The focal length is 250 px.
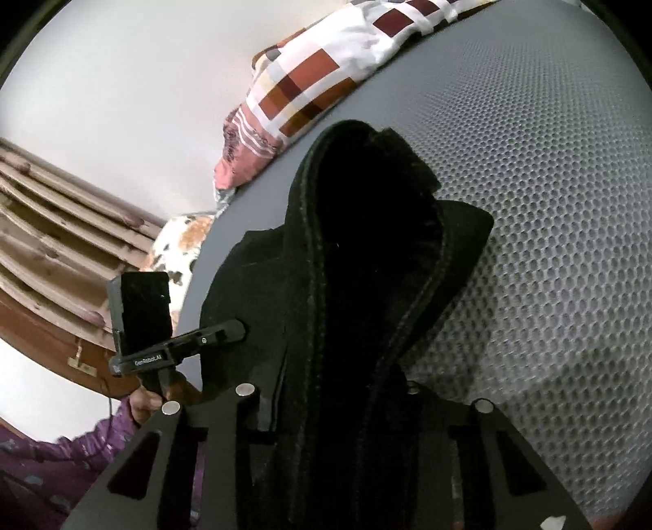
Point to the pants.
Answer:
(359,253)

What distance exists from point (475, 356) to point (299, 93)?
388 millimetres

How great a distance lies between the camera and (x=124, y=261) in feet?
3.033

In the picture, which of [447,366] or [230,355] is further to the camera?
[230,355]

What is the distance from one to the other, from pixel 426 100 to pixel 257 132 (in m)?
0.309

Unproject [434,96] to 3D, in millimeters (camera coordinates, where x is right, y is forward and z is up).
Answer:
(99, 167, 161)

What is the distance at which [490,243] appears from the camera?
103 mm

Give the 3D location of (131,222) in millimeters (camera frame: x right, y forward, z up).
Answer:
(-948, 939, 257)

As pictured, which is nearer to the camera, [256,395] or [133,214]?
[256,395]

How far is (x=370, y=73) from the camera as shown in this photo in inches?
10.64

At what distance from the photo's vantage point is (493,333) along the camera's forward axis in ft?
0.289

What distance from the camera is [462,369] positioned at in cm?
9.3

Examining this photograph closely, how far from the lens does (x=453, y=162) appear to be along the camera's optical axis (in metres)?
0.133

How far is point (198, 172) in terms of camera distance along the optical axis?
751 mm

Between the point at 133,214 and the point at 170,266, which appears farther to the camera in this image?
the point at 133,214

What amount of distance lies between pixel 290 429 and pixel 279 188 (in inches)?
13.69

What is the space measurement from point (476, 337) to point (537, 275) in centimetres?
4.0

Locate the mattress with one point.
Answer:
(549,183)

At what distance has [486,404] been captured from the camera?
0.063 metres
